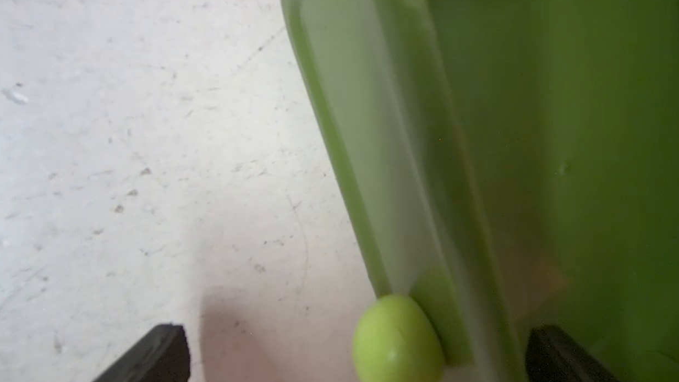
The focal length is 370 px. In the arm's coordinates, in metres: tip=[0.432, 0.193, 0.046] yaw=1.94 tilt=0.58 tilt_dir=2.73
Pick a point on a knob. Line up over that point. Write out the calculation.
Knob: pixel (395, 350)
Where the gripper would land: (370, 349)
Offset right in the image ≈ 0.002 m
Offset up in the image ≈ 0.003 m
Image right, in the arm's axes = (cos(yaw), sin(yaw)) = (cos(1.94), sin(1.94)) = (-0.361, 0.933)
Image up, in the arm's axes = (-sin(yaw), cos(yaw)) = (-0.933, -0.361)
Move = offset right * image right + offset up * image up = 0.002 * (-0.361, 0.933) + 0.003 * (-0.933, -0.361) = (-0.004, 0.001) m
Goal = tip + move = (0.432, 0.193) + (-0.004, 0.001) = (0.428, 0.194) m
Distance to move = sqrt((-0.004)^2 + 0.001^2) = 0.004 m
Lined up before the move (within 0.02 m)? 0.004 < 0.02, so yes
